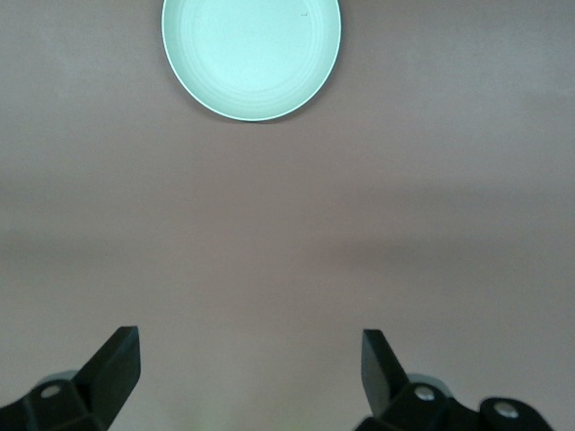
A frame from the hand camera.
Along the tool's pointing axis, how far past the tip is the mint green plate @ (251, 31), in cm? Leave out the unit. 36.3
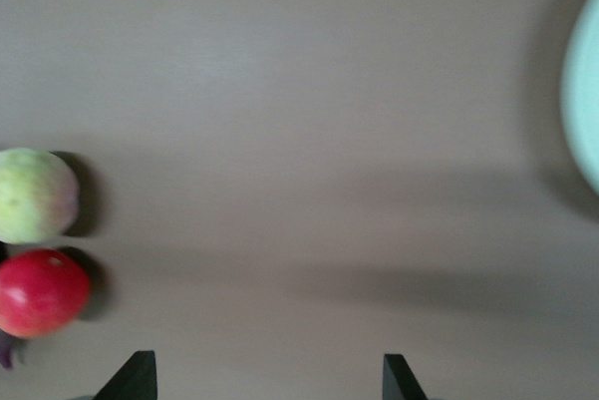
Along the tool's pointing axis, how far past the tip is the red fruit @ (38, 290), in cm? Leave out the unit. 16.2
